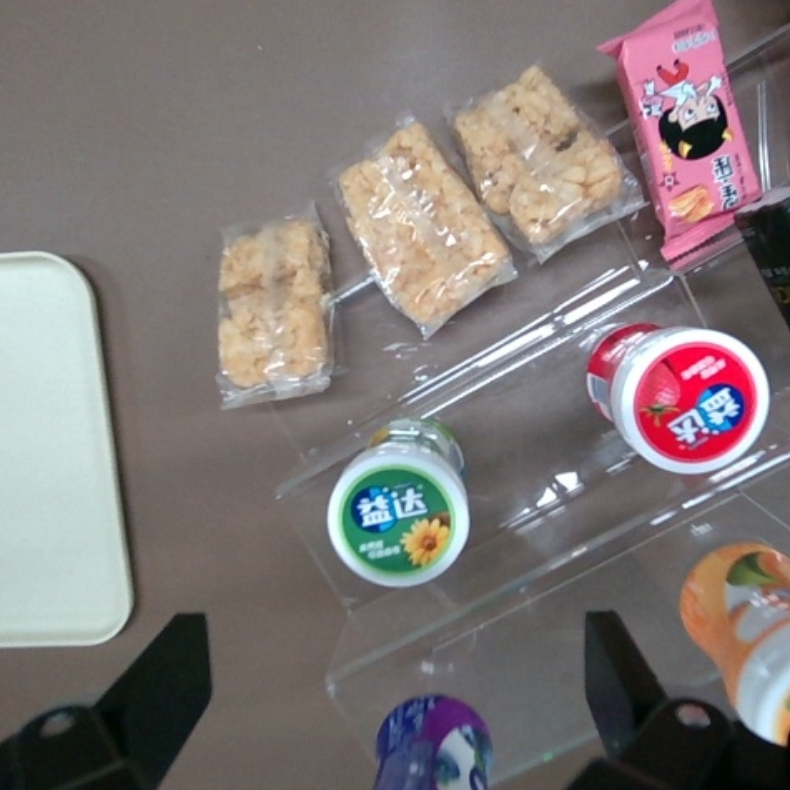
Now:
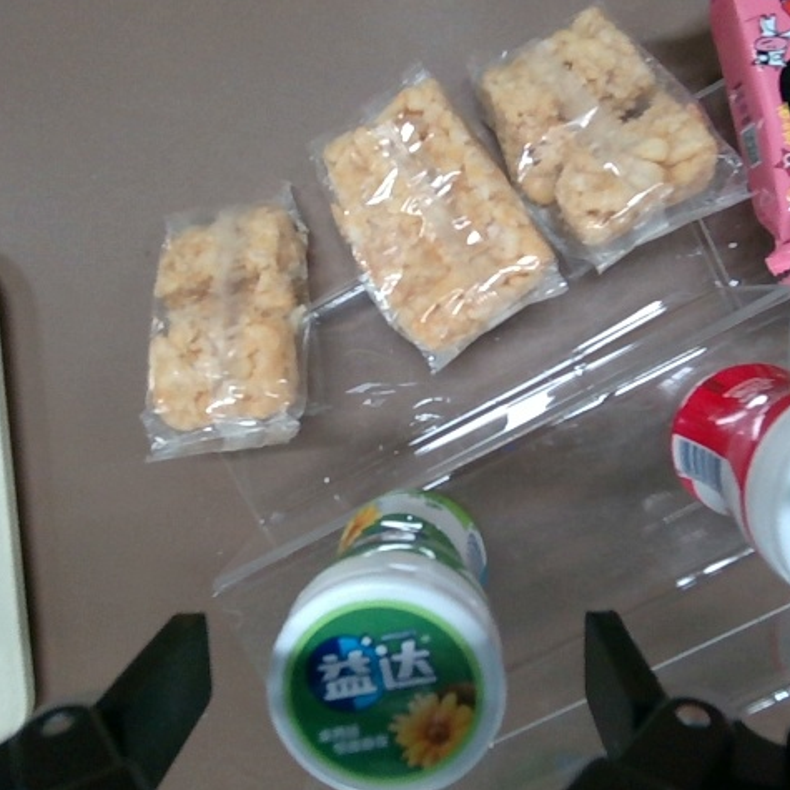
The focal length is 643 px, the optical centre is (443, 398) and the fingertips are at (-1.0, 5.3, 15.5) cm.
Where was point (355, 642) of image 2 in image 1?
[379, 490]
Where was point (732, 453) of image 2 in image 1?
[608, 377]
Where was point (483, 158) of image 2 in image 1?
[455, 183]
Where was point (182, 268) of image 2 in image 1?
[238, 269]
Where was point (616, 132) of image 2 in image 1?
[550, 162]
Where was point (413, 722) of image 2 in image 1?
[414, 537]
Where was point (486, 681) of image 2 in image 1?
[456, 511]
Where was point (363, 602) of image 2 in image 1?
[382, 467]
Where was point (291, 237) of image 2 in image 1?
[317, 242]
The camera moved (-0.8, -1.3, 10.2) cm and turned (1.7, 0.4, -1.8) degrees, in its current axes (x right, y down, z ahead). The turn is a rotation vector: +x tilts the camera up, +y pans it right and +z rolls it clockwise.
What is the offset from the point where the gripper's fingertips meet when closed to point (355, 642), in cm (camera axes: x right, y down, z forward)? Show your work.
Match in image 1: (379, 490)
Lens distortion: small
With the camera's turn undone = (379, 490) rotated by (-1.7, -0.4, 1.8) degrees = (371, 507)
Shift in y = 507 - 642 = -135 px
Pixels from centre = 507 - 398 = 109 px
Depth = (focal length · move down - pixels from centre · move ahead) / shift = (643 · (-1.3) - 109 · 10.2) / (-135) = (-835.9 - 1111.8) / (-135) = -1947.7 / (-135) = 14.4 cm
Right of the camera = (x - centre x) · depth / focal length = (355 - 443) · 14.4 / 643 = -2.0 cm
Down from the camera = (y - centre y) · depth / focal length = (642 - 398) · 14.4 / 643 = 5.5 cm
From the fingertips = (right, down, depth) - fingertips = (-2.0, 5.5, 14.4) - (-1.0, 5.3, 15.5) = (-1.0, 0.2, -1.1) cm
If I closed now, would that point be between the fingertips? yes
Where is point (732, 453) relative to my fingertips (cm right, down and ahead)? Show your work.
Match in image 1: (608, 377)
Lens distortion: small
With the camera's turn undone = (608, 377) rotated by (-1.7, -0.4, 1.8) degrees = (603, 401)
Shift in x = 603 - 732 = -129 px
Pixels from centre = 603 - 443 = 160 px
Depth = (focal length · move right - pixels from centre · move ahead) / shift = (643 · (-0.8) - 160 · 10.2) / (-129) = (-514.4 - 1632) / (-129) = -2146.4 / (-129) = 16.6 cm
Right of the camera = (x - centre x) · depth / focal length = (732 - 443) · 16.6 / 643 = 7.5 cm
Down from the camera = (y - centre y) · depth / focal length = (453 - 398) · 16.6 / 643 = 1.4 cm
From the fingertips = (right, down, depth) - fingertips = (7.5, 1.4, 16.6) - (-1.0, 5.3, 15.5) = (8.5, -3.9, 1.1) cm
If I closed now, would that point be between the fingertips? no
